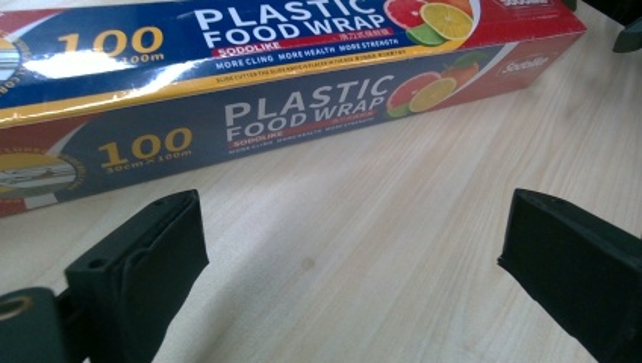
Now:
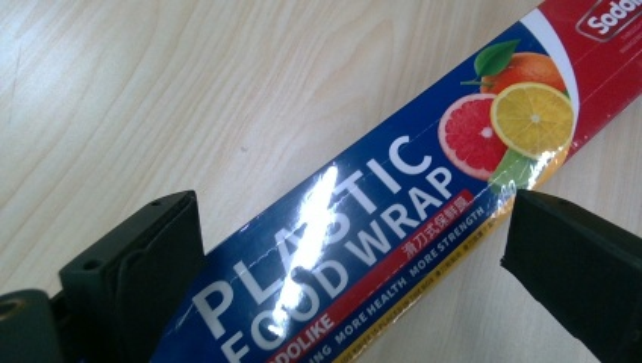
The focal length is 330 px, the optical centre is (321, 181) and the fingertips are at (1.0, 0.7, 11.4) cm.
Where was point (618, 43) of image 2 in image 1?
[512, 11]
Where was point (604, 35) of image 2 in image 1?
[506, 6]
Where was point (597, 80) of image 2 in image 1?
[493, 20]
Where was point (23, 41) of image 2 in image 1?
out of view
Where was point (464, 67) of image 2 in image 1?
out of view
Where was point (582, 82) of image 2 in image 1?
[483, 17]
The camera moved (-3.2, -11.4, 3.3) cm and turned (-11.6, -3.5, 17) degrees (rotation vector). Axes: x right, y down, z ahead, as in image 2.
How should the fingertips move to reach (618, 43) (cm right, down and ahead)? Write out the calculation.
Same point in image 1: (512, 11)
Lens distortion: small
Corrected for the turn = (512, 11) rotated by (11.6, 3.5, -17) degrees = (492, -159)
Shift in y = -159 − 43 = -202 px
Pixels from centre = -159 − 181 = -340 px
Depth = (focal length × move down − pixels from centre × move ahead) / shift = (330 × (-11.4) − (-340) × 3.3) / (-202) = (-3762 − (-1122)) / (-202) = -2640 / (-202) = 13.1 cm
Right of the camera ≈ 11.9 cm
Down from the camera ≈ -5.6 cm
Offset = (right, down, depth) − fingertips = (11.9, -5.6, 13.1) − (1.0, 0.7, 11.4) = (10.9, -6.3, 1.7) cm
Would the fingertips close on that exact spot? no
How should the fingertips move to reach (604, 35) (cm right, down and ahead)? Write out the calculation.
Same point in image 1: (506, 6)
Lens distortion: small
Corrected for the turn = (506, 6) rotated by (11.6, 3.5, -17) degrees = (484, -163)
Shift in y = -163 − 35 = -198 px
Pixels from centre = -163 − 181 = -344 px
Depth = (focal length × move down − pixels from centre × move ahead) / shift = (330 × (-11.4) − (-344) × 3.3) / (-198) = (-3762 − (-1135.2)) / (-198) = -2626.8 / (-198) = 13.3 cm
Right of the camera ≈ 11.6 cm
Down from the camera ≈ -5.9 cm
Offset = (right, down, depth) − fingertips = (11.6, -5.9, 13.3) − (1.0, 0.7, 11.4) = (10.6, -6.6, 1.9) cm
Would the fingertips close on that exact spot? no
